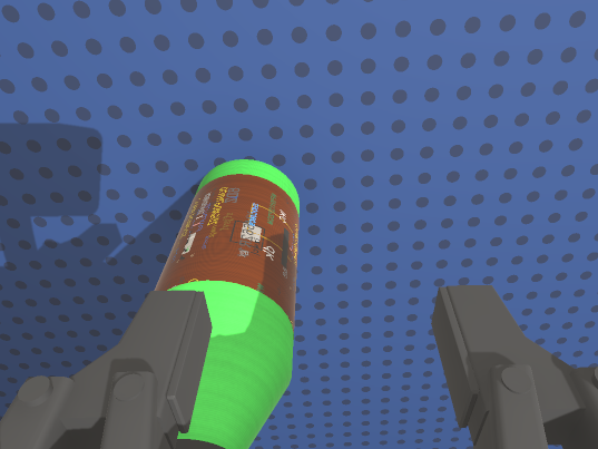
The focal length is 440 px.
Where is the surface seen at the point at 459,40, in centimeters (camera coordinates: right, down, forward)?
(6.9, -7.9, 18.2)

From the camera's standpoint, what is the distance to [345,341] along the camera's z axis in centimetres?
29.4

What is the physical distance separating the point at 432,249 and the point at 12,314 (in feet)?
0.852

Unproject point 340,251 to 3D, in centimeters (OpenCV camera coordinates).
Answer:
(2.4, 1.5, 25.0)

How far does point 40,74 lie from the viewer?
0.197 metres

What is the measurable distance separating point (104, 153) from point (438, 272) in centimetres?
19.2

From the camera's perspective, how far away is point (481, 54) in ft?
0.605

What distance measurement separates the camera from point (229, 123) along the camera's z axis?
207 millimetres

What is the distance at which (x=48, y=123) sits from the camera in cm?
21.0

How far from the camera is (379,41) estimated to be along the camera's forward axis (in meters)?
0.183

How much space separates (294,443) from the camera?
1.208 ft

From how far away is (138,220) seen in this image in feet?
0.791
